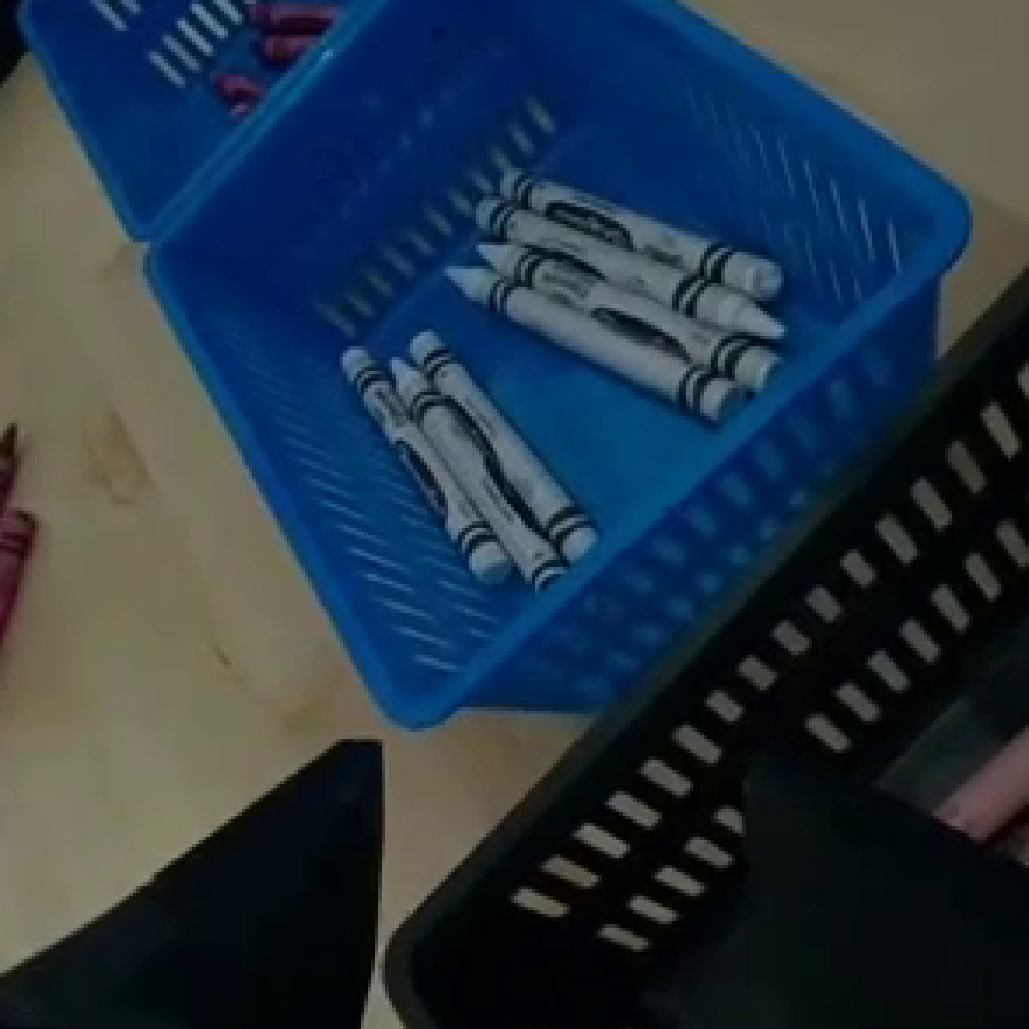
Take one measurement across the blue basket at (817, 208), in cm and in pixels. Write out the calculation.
Actual size ≈ 11.1 cm
Opposite edges: (299, 552), (764, 62)
Size in the image = sqrt((764 - 299)^2 + (552 - 62)^2) = 676 px
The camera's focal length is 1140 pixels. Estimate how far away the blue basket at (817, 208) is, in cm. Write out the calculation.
Depth = focal length * actual size / size in the image = 1140 * 11.1 / 676 = 18.7 cm
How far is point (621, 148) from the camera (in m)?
0.259
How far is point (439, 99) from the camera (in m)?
0.262
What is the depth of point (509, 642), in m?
0.170
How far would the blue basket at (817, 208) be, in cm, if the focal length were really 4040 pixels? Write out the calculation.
Depth = focal length * actual size / size in the image = 4040 * 11.1 / 676 = 66.3 cm
